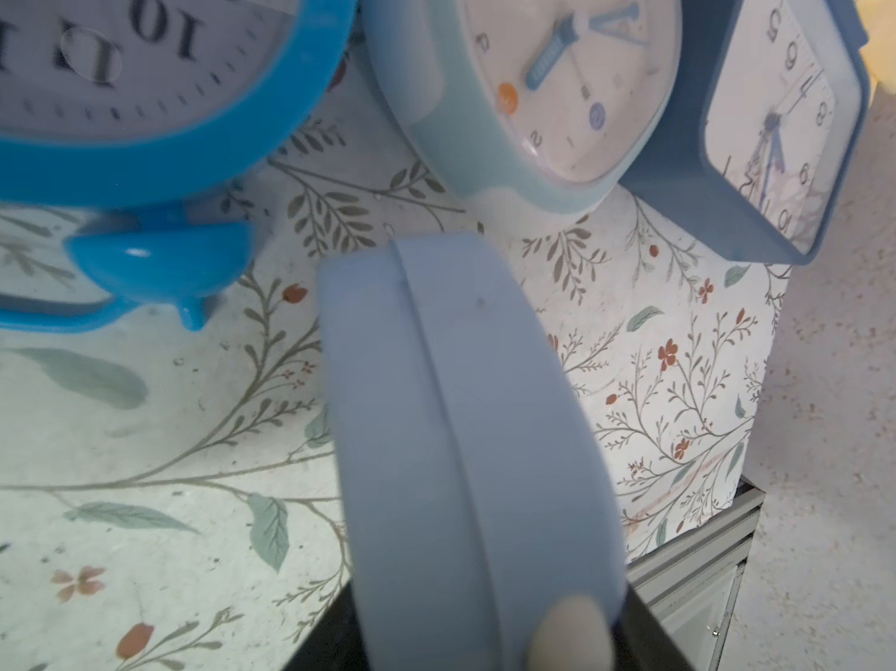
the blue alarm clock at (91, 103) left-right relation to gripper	Left
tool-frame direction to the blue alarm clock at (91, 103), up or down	Up
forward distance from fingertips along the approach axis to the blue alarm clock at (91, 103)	2 cm
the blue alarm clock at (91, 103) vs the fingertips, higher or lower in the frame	Higher
